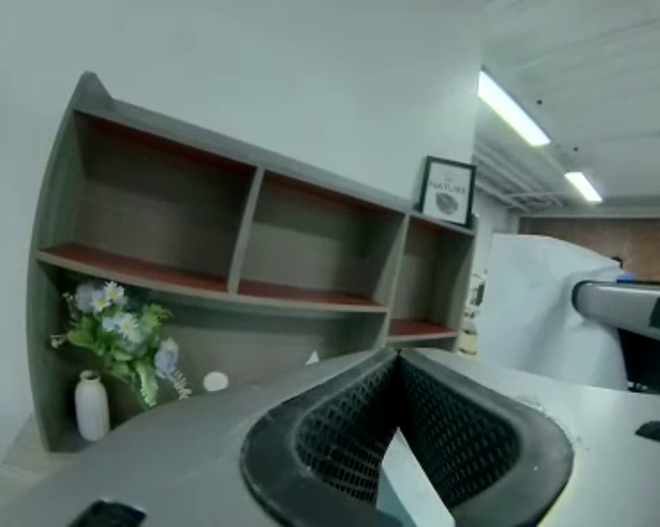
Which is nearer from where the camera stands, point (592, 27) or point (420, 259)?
point (420, 259)

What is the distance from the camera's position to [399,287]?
0.728m

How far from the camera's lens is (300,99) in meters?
0.537

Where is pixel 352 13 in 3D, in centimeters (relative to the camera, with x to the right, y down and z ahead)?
(2.6, -65.2, 53.4)

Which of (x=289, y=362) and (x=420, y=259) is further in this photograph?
(x=420, y=259)

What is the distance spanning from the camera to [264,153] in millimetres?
526

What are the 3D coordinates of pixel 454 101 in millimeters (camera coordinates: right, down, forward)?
(395, -532, 720)

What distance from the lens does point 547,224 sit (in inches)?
158.51

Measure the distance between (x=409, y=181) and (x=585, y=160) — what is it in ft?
12.041

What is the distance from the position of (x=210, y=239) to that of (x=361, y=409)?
1.631 feet

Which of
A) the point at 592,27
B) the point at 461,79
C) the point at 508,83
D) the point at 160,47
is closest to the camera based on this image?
the point at 160,47

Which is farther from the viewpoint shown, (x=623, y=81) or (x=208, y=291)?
(x=623, y=81)

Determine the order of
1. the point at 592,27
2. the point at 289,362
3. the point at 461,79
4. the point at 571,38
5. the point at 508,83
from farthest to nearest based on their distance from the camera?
1. the point at 508,83
2. the point at 571,38
3. the point at 592,27
4. the point at 461,79
5. the point at 289,362

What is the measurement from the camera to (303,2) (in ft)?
1.592

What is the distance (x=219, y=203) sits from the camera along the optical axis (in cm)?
51.3

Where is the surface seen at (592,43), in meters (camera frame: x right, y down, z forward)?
(1.787, -1.513, 0.931)

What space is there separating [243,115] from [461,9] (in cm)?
96.1

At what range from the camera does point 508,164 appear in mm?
3145

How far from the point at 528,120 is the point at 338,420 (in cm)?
244.1

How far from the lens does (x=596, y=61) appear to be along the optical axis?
104.9cm

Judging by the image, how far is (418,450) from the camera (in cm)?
9.6

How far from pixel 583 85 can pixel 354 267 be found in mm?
2600

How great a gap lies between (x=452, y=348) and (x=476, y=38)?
44.88 inches
